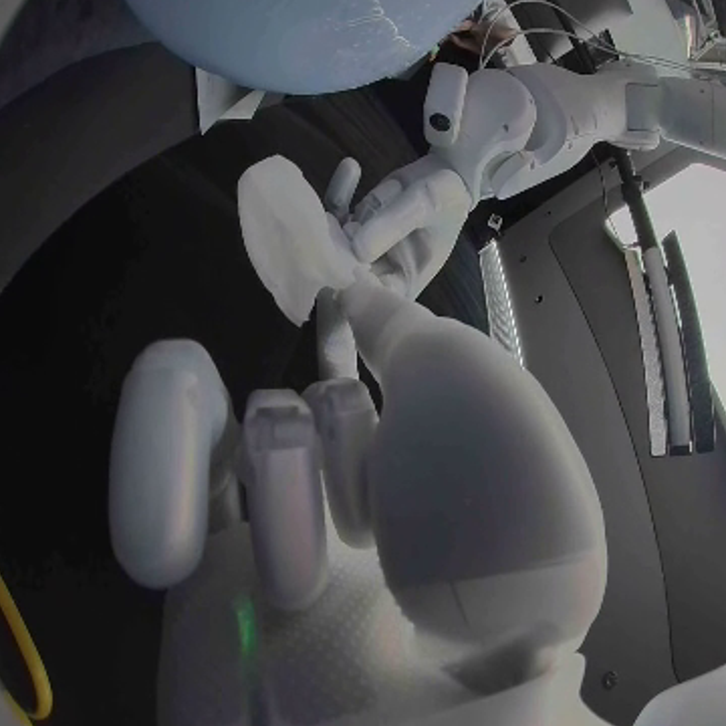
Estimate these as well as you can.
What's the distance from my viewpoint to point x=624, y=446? 89.1 cm
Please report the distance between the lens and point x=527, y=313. 181.4 cm
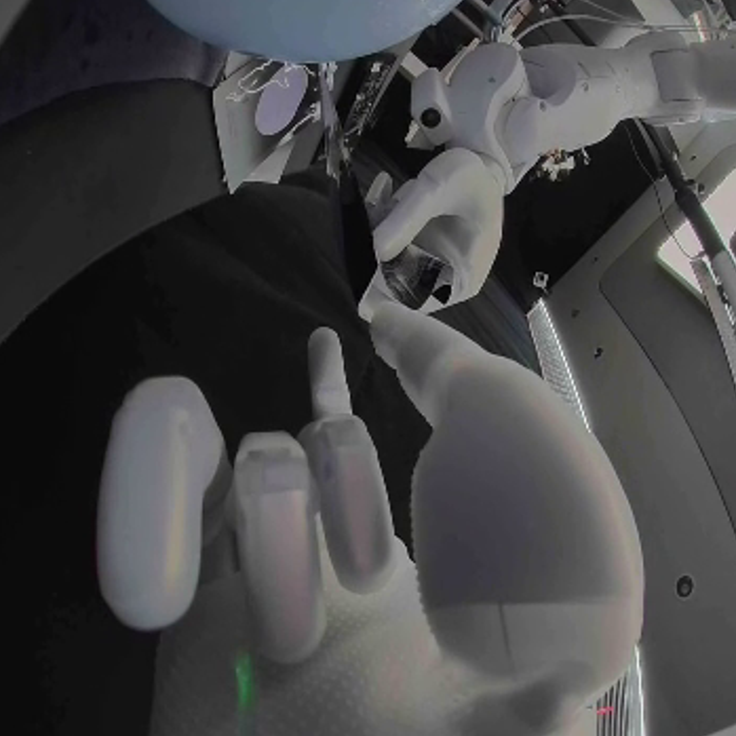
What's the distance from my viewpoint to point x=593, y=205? 184.7 cm
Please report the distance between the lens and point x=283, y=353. 69.9 cm
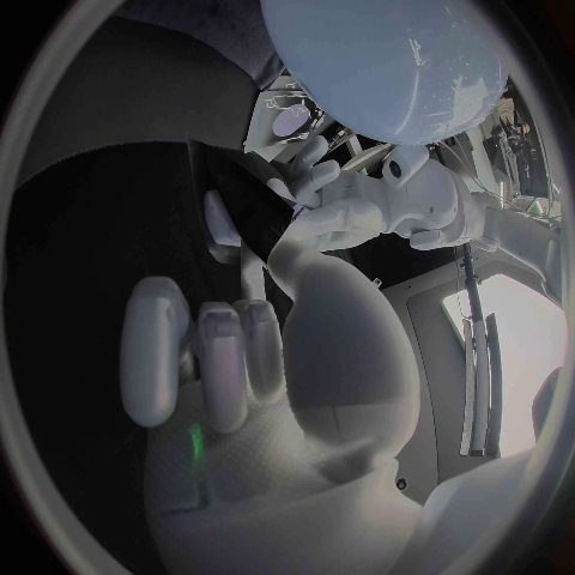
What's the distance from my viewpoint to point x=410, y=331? 154.4 cm
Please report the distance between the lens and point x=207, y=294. 51.8 cm
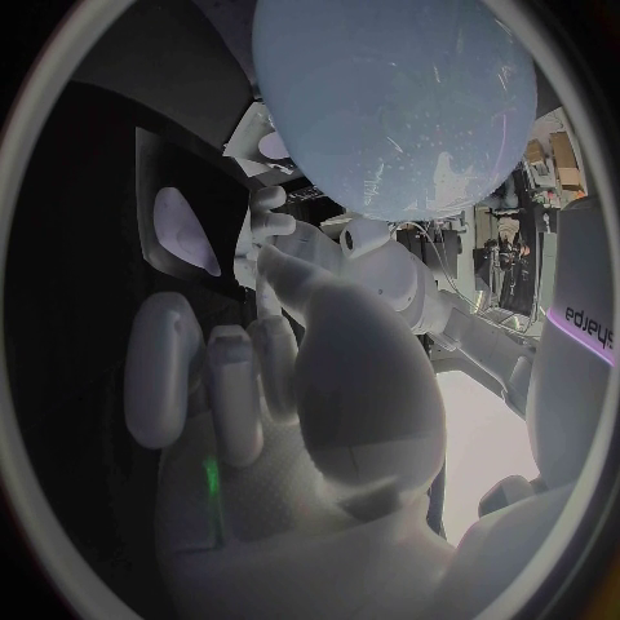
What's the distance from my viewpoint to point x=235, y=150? 27.6 cm
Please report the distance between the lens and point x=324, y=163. 8.4 cm
